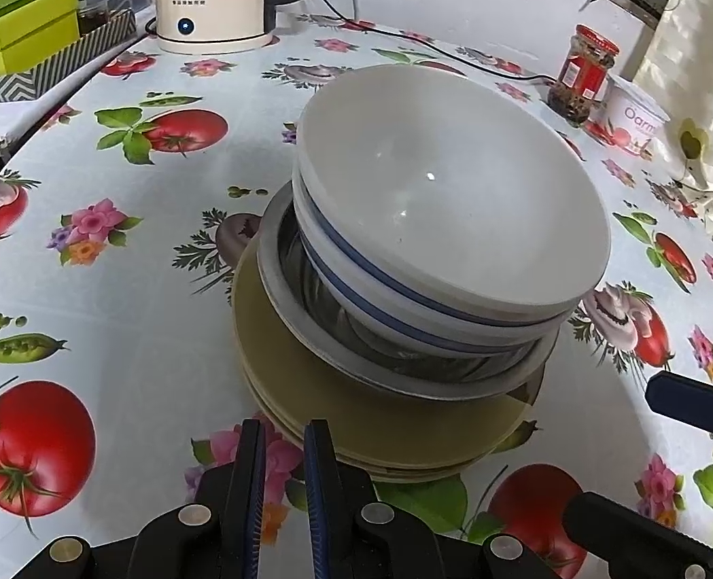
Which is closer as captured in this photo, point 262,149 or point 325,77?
point 262,149

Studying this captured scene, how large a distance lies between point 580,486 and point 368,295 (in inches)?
6.77

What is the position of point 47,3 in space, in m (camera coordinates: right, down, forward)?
(-0.328, -0.349, 0.298)

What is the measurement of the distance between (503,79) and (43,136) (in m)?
0.57

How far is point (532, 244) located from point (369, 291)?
69 mm

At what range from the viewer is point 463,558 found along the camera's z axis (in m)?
0.07

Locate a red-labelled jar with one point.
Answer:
(583, 75)

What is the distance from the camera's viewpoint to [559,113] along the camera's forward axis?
0.50 metres

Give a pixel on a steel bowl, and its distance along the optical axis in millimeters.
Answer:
[393, 361], 132 millimeters

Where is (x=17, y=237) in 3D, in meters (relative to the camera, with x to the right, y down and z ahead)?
(-0.212, -0.039, 0.201)

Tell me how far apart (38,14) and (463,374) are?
537 millimetres

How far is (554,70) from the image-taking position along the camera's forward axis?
0.68m

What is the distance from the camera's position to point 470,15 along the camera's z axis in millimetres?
625

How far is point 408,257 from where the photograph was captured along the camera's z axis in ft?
0.33

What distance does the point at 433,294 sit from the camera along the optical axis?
0.332 ft

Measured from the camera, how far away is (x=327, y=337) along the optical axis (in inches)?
5.18

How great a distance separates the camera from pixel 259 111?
0.33 meters

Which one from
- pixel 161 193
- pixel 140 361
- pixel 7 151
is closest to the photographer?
pixel 140 361

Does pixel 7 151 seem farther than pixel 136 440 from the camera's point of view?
Yes
